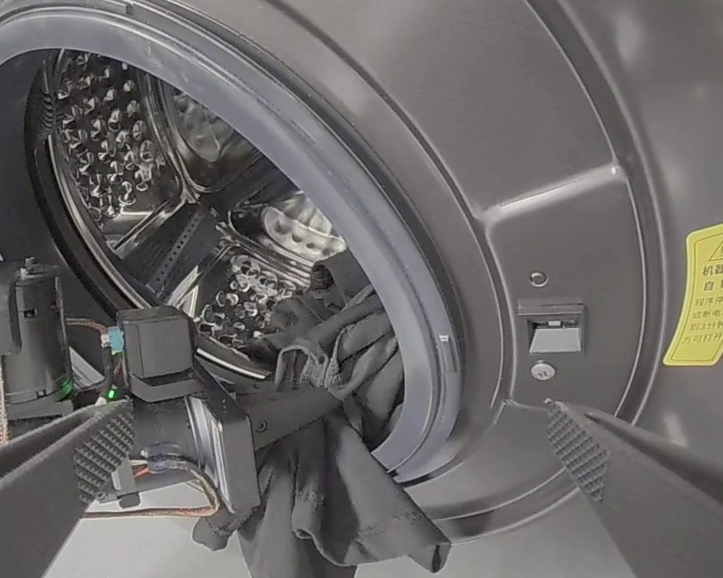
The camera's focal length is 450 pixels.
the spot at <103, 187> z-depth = 17.9 inches
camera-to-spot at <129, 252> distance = 18.9 inches
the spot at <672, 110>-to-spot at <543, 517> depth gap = 5.7 inches
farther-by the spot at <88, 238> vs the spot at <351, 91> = 8.7 inches
